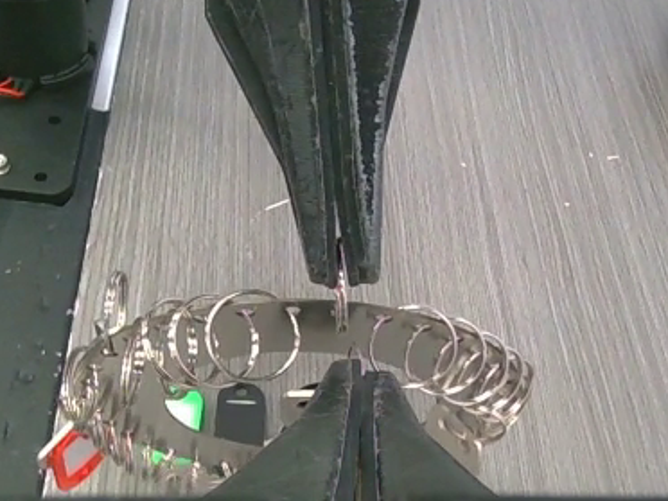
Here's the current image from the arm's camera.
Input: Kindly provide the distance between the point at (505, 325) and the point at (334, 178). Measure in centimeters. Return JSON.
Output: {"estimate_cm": 27.0}
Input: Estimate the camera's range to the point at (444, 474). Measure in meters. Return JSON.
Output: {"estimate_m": 0.086}
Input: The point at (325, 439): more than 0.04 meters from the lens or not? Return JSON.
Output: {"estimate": true}
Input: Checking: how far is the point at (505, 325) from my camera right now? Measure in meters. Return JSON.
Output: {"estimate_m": 0.389}
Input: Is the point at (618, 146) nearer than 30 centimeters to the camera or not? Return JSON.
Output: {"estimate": false}
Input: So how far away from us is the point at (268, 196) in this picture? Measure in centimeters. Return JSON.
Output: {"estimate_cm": 40.5}
